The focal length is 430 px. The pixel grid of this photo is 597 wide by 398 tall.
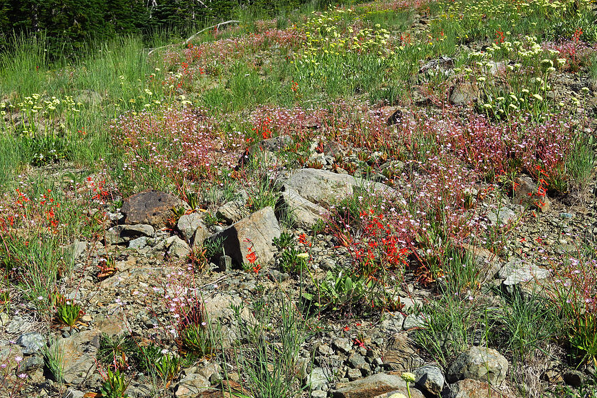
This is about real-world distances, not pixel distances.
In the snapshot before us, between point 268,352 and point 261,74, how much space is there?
26.2 feet

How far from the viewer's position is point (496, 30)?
943 cm

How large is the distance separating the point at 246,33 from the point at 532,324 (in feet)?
42.6

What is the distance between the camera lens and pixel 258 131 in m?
6.47

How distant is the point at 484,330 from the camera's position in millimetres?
3029

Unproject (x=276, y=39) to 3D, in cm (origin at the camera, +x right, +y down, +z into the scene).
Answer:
(-63, -453, 1217)

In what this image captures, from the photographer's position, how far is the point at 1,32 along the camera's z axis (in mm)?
16922

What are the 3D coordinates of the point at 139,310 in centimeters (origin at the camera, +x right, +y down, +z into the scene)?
(-128, 90, 347)

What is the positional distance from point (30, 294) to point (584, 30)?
33.8 ft

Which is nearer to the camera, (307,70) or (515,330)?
(515,330)

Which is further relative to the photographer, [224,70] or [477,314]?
[224,70]

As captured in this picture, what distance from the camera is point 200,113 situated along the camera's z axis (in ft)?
24.7

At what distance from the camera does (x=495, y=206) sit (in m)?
4.54

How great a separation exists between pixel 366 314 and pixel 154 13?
71.2 feet

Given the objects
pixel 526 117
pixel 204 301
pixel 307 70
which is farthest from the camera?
pixel 307 70

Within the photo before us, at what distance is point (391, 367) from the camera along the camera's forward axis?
2.88m

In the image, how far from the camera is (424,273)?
3.65 metres

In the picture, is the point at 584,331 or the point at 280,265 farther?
the point at 280,265

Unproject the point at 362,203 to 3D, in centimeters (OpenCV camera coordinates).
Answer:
(66, 4, 441)

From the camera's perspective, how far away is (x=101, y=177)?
5472mm

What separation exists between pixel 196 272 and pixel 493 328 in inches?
99.3

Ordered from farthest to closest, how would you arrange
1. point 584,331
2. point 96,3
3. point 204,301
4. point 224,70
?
point 96,3 > point 224,70 > point 204,301 > point 584,331

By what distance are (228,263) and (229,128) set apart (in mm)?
3232
